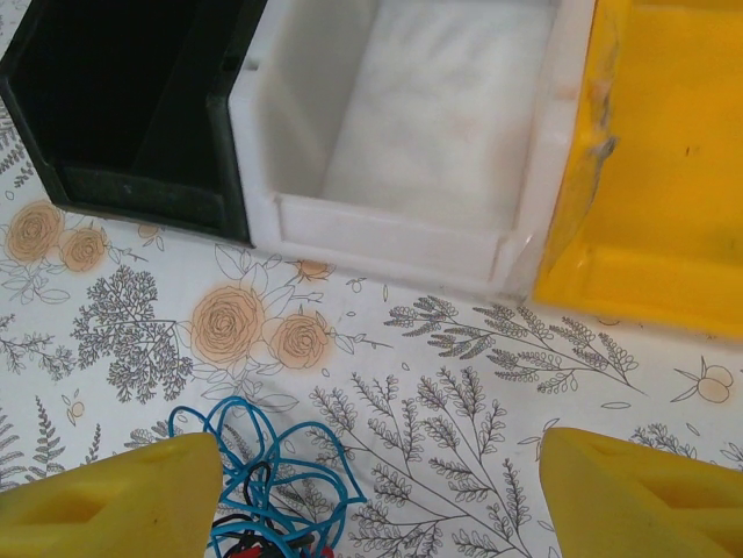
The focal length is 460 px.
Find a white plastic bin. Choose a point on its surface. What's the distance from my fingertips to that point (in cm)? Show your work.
Where the fingertips would meet: at (380, 451), depth ≈ 9.3 cm
White plastic bin: at (403, 127), depth ≈ 23.6 cm
Forward = object depth - fingertip depth = 23.6 - 9.3 = 14.3 cm
Right of the fingertips ≈ 1.4 cm
Down from the fingertips ≈ -11.4 cm
Straight-line distance = √(forward² + right² + down²) = √(14.3² + 1.4² + (-11.4)²) = 18.3 cm
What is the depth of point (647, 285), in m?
0.18
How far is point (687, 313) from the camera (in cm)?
18.0
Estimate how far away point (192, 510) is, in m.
0.08
